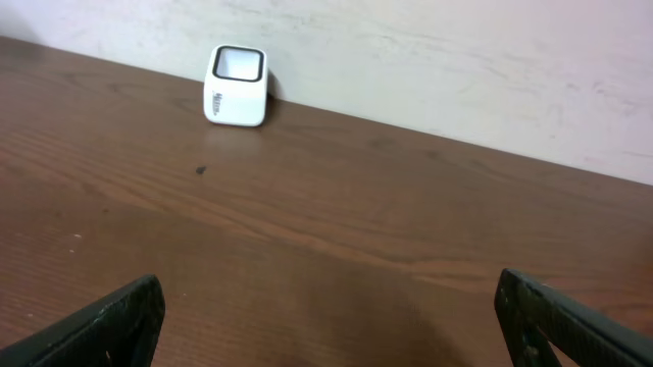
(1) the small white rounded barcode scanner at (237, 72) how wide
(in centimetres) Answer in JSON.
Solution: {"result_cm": 8.6}
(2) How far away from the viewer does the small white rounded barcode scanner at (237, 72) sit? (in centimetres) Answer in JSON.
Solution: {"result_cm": 49.0}
